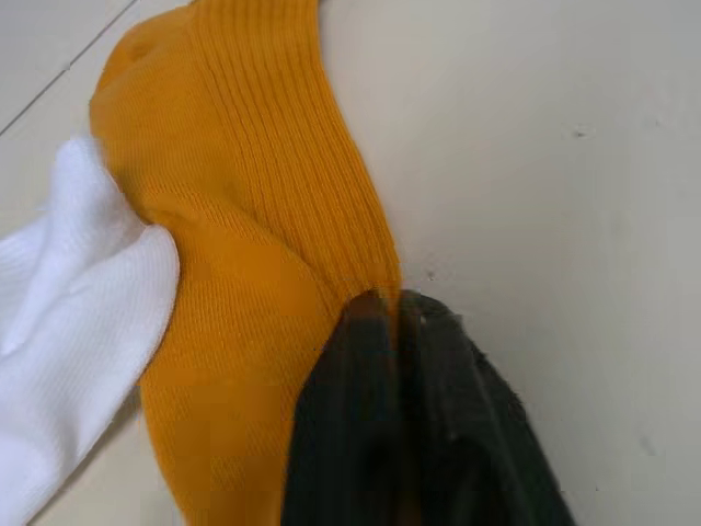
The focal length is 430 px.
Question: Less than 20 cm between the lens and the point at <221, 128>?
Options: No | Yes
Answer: Yes

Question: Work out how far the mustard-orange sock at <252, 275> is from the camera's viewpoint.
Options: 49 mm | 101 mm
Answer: 101 mm

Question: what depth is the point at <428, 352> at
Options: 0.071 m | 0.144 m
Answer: 0.071 m

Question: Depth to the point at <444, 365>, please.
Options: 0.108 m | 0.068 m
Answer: 0.068 m

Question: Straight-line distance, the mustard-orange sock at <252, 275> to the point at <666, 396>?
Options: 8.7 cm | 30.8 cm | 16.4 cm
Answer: 8.7 cm

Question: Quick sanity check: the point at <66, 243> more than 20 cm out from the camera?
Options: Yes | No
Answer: No

